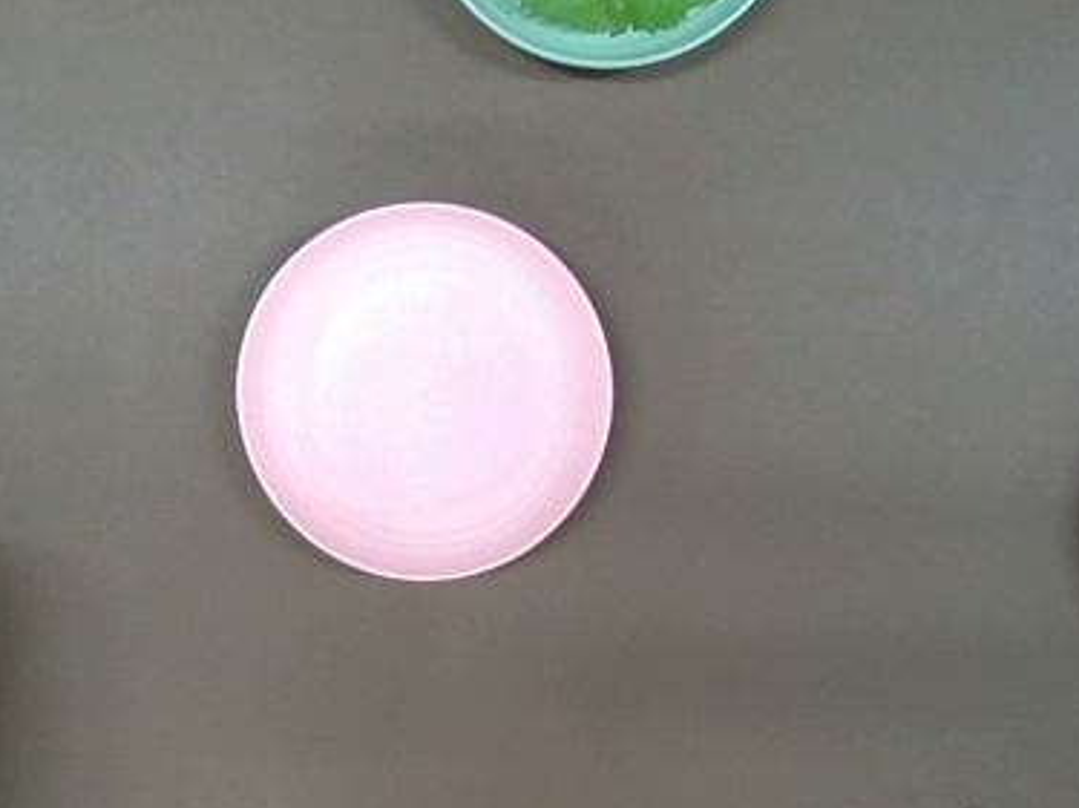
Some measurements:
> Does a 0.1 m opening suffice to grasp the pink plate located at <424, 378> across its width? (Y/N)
N.
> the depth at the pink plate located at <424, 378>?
0.610 m.
